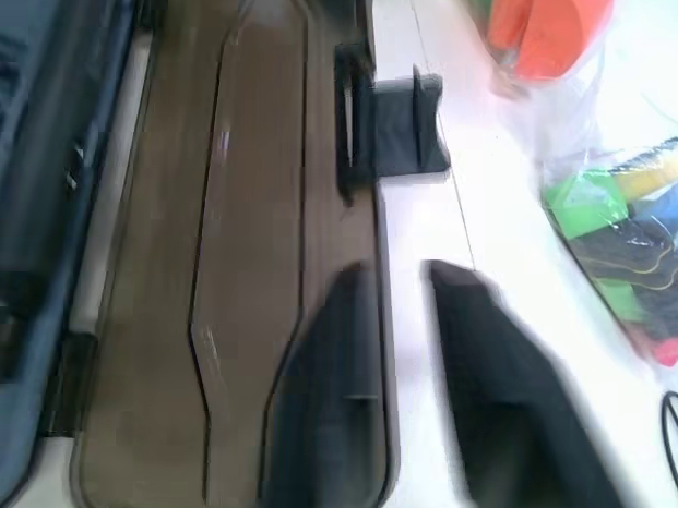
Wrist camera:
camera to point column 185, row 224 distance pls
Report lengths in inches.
5.8 in.
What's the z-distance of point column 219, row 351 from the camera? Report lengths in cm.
13.4 cm.
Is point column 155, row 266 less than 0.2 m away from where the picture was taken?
Yes.
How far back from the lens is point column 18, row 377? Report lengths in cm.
11.2 cm.
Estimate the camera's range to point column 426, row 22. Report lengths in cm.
36.5 cm.
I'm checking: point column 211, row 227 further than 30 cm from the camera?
No.
